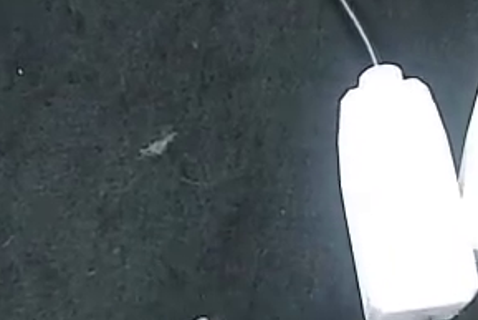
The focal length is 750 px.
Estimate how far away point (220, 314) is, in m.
0.169
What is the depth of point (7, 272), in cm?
17.4
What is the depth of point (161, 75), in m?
0.182
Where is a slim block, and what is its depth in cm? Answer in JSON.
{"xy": [406, 219], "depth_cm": 14.5}
